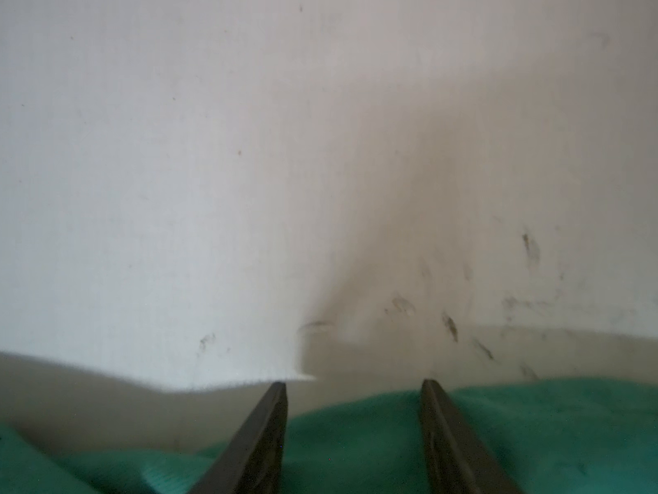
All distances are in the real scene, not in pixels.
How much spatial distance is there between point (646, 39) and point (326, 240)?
0.397ft

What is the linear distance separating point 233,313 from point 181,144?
0.206 feet

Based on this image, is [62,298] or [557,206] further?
[62,298]

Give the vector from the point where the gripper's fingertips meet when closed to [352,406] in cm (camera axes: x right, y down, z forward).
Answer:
(0.2, 0.6, 0.7)

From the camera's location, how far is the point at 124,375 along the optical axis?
12.0 cm

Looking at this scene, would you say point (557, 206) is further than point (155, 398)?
No

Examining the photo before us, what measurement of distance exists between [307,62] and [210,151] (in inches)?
1.85

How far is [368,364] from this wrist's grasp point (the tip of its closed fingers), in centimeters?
1.4

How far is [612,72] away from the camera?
3.20 inches

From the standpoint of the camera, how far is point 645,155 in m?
0.081

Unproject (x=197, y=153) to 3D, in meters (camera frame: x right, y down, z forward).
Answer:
(-0.049, -0.033, 0.107)

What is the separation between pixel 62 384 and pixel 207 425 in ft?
0.209

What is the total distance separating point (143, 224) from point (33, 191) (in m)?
0.049

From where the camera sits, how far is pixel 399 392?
0.329ft

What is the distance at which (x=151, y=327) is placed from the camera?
0.116 metres

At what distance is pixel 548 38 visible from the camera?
0.084m

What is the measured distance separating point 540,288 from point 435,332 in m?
0.039

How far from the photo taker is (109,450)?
125 millimetres

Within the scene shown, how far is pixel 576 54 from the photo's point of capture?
0.083 meters

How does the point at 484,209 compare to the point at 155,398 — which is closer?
the point at 484,209

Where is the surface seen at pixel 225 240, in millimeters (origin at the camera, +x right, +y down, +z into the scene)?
(-38, -2, 108)

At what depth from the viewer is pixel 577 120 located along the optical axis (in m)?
0.084

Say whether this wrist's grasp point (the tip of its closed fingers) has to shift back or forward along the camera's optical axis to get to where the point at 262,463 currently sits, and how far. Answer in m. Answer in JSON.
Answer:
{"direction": "back", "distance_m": 0.021}

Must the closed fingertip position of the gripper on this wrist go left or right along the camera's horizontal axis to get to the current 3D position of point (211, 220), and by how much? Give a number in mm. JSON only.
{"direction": "left", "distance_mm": 51}

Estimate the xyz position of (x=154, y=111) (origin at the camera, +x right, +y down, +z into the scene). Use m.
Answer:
(-0.065, -0.048, 0.109)
